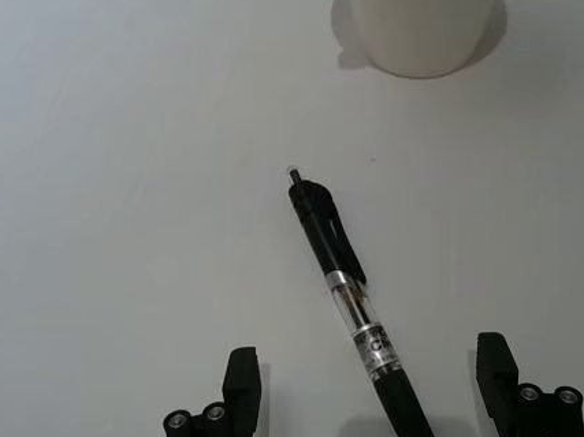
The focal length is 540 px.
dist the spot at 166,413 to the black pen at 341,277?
About 3 inches.
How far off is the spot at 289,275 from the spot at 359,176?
About 2 inches.
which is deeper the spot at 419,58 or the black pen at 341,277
The spot at 419,58.
